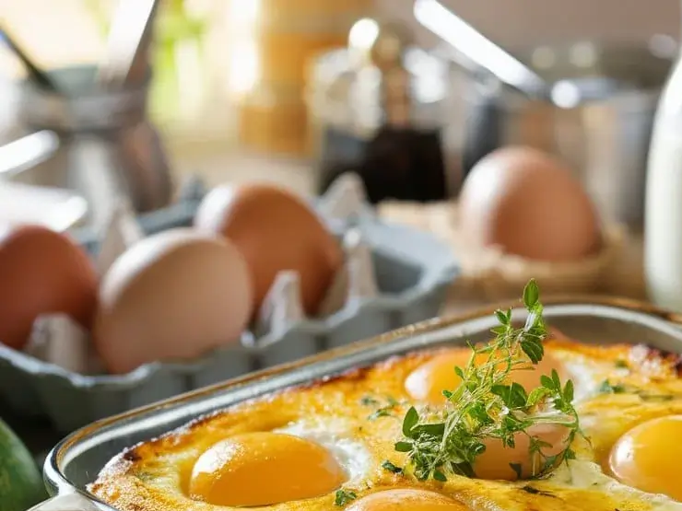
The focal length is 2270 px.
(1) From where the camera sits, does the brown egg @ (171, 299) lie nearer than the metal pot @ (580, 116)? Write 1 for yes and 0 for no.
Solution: 1
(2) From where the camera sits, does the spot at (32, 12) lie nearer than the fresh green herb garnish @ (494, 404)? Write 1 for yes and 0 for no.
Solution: 0
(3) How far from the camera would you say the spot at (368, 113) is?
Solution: 97.5 cm
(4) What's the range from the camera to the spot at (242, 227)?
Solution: 85.1 cm
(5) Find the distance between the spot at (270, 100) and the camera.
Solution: 114.6 cm
